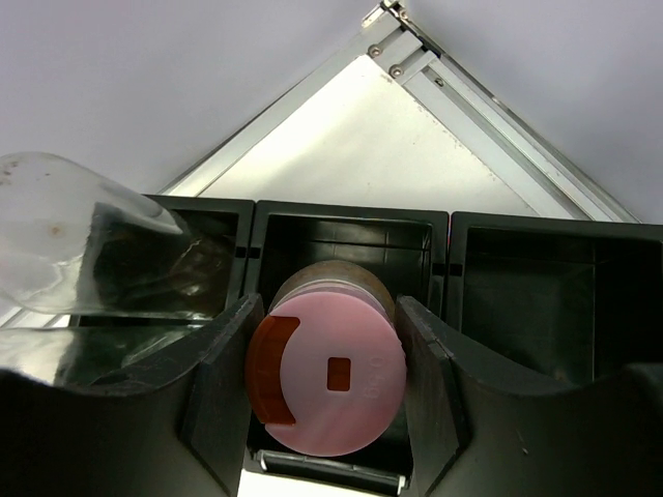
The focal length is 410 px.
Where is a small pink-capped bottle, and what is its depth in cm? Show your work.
Pixel: (325, 357)
Edge pixels: (245, 376), (399, 344)
Apparent span = √((399 - 245)² + (376 - 344)²) = 157 px
Physical span ≈ 4.4 cm
Distance = focal length · physical span / apparent span = 410 · 4.4 / 157 = 11.5 cm
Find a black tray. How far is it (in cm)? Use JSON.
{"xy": [560, 295], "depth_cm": 29.1}
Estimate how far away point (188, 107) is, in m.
0.32
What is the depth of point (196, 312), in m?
0.27
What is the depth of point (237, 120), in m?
0.37
